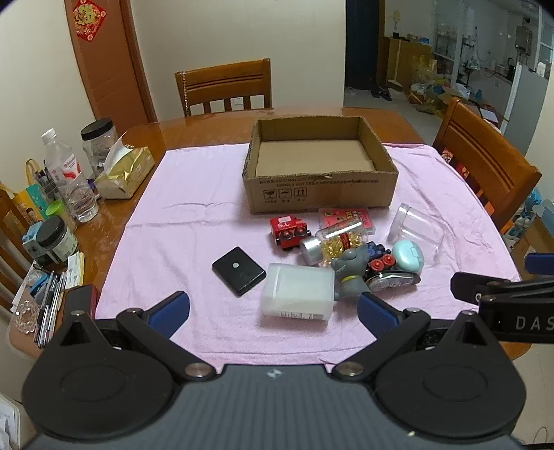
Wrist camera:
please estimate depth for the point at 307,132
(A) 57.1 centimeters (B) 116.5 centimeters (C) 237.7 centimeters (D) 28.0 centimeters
A
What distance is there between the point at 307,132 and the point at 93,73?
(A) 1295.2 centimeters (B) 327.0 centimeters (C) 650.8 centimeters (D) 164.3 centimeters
D
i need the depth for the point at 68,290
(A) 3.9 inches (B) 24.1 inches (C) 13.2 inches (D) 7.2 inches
C
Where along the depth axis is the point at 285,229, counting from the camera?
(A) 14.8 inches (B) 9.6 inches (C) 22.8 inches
A
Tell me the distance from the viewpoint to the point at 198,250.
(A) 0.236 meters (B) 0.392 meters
B
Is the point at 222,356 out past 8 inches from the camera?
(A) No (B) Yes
B
